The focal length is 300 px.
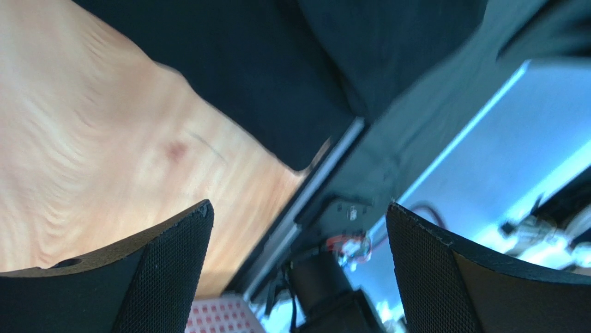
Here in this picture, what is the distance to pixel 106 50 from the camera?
14.8 centimetres

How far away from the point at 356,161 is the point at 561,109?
295 millimetres

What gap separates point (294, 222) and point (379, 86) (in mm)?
179

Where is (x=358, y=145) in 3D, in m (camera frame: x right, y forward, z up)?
(0.054, 0.273, 0.022)

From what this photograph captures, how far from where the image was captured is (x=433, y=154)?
1.068 ft

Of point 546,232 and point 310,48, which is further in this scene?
point 546,232

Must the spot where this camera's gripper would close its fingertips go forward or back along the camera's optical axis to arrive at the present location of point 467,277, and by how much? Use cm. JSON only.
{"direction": "back", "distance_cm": 7.4}

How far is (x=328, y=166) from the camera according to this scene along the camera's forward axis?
0.938 feet

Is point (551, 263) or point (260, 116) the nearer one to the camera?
point (260, 116)

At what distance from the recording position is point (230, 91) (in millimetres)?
179

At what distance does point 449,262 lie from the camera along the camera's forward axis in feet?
0.277

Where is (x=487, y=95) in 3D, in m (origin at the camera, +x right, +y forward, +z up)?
(0.185, 0.292, 0.073)

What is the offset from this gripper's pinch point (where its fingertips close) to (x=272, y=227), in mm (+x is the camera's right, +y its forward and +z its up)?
(-27, 161, -41)

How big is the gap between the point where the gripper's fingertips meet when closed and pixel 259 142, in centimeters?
8.0

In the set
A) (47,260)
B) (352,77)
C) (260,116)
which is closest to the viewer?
(352,77)

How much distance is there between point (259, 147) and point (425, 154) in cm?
18.7

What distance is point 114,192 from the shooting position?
0.205 meters

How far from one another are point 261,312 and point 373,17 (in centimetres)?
36.4

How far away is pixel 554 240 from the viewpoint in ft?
2.413

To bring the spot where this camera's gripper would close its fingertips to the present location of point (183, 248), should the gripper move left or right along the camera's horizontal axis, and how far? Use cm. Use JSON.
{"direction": "left", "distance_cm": 4.3}

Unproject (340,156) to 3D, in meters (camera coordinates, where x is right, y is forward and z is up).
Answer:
(0.038, 0.284, 0.013)

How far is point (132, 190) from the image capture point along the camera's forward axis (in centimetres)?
21.0

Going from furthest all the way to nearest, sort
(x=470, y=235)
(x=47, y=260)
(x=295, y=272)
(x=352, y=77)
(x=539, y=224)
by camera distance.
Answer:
1. (x=539, y=224)
2. (x=470, y=235)
3. (x=295, y=272)
4. (x=47, y=260)
5. (x=352, y=77)

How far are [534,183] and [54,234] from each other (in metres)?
0.662

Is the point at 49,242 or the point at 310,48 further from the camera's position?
the point at 49,242

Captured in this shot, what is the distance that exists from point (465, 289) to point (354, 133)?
0.202 m

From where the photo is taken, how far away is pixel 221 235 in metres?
0.283
